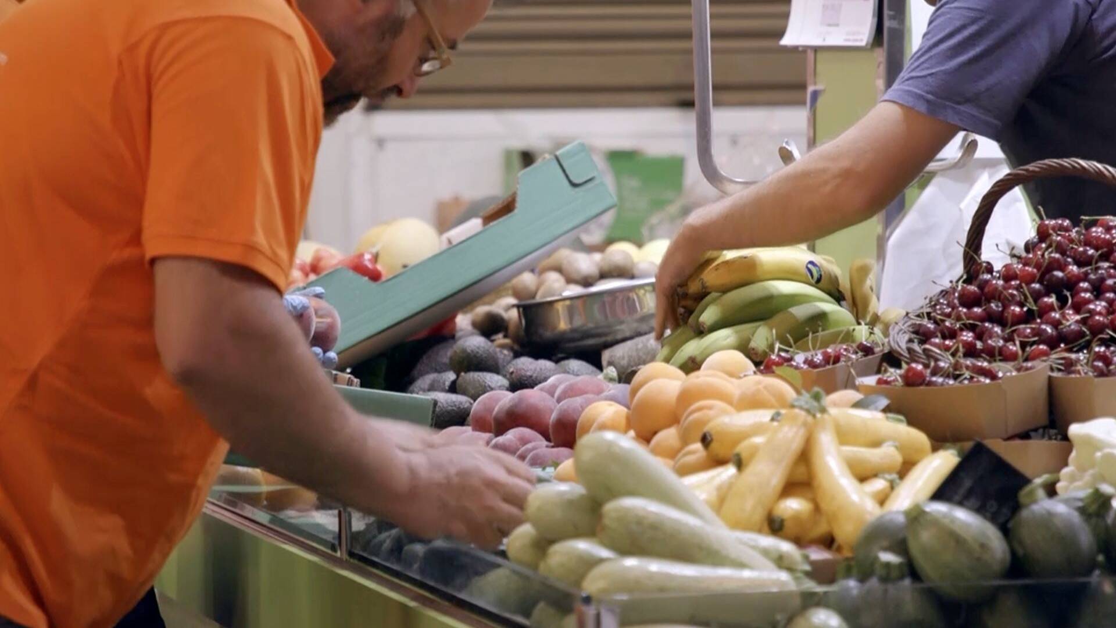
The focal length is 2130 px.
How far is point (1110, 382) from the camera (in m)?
2.066
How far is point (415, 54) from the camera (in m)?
1.995
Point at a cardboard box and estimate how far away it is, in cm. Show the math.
Location: (971, 406)
Edges: (862, 392), (1049, 406)
Size in the image = sqrt((1049 - 862)**2 + (406 - 392)**2) = 188 px
Real size ~ 18.3 cm
Distance = focal length * real size / size in the image = 2130 * 18.3 / 188 = 207.3 cm
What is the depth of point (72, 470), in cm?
192.1
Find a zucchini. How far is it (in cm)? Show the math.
Location: (702, 593)
Edges: (582, 585), (800, 602)
Size in the image = sqrt((800 - 582)**2 + (602 - 585)**2) = 219 px
Real size ~ 17.3 cm
Distance = focal length * real size / size in the image = 2130 * 17.3 / 219 = 168.3 cm
